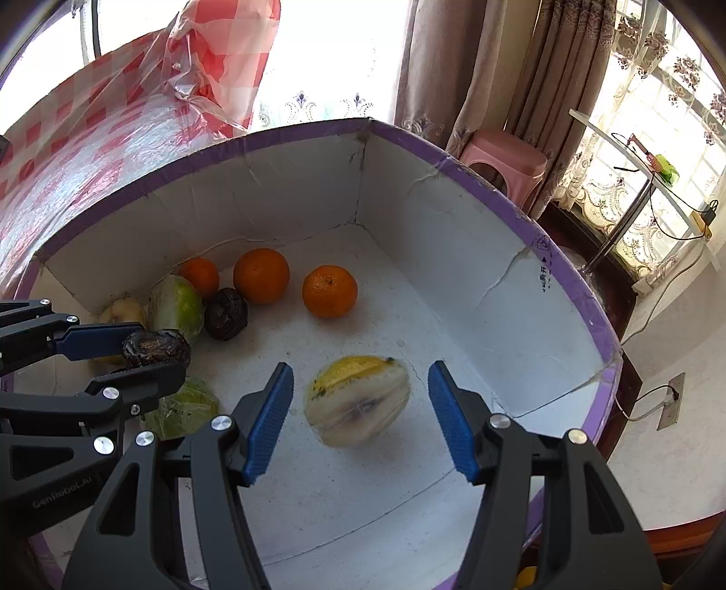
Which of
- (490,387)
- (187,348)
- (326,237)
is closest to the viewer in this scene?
(187,348)

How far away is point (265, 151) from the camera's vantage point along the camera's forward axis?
177 mm

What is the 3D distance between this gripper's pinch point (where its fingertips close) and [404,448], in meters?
0.080

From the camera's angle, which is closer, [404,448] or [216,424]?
[216,424]

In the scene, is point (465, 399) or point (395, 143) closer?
point (465, 399)

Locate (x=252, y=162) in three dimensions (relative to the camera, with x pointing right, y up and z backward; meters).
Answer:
(-0.081, 0.101, -0.178)

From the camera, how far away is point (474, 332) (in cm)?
19.8

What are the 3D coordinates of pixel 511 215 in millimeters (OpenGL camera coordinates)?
(88, 49, -143)

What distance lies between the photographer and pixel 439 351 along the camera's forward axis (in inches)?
8.26

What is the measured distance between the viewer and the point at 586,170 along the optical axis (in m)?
0.964

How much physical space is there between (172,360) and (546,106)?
4.667 ft

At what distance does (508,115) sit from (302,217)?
4.295 feet

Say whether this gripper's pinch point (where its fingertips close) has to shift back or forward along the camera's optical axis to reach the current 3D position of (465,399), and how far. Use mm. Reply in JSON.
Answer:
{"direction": "back", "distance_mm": 40}

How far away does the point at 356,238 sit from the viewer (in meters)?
0.270

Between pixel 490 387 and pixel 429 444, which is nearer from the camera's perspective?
pixel 429 444

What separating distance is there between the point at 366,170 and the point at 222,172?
122mm

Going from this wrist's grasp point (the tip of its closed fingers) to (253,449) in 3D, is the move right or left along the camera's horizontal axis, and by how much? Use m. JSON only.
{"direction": "left", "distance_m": 0.033}

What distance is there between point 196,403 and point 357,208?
0.728 ft

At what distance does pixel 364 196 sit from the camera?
0.822ft

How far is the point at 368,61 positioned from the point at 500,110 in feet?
2.051

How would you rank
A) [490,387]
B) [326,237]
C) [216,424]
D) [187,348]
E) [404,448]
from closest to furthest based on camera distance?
[216,424] → [187,348] → [404,448] → [490,387] → [326,237]

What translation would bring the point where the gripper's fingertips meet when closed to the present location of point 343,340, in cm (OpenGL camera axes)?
(-1.5, 0.5, -8.0)

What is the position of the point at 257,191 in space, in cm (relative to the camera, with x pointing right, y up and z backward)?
(-8.3, 8.5, -20.0)

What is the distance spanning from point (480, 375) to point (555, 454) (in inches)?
5.67

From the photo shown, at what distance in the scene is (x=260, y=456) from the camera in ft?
0.236

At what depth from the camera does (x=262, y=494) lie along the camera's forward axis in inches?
5.52

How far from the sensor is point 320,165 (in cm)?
20.9
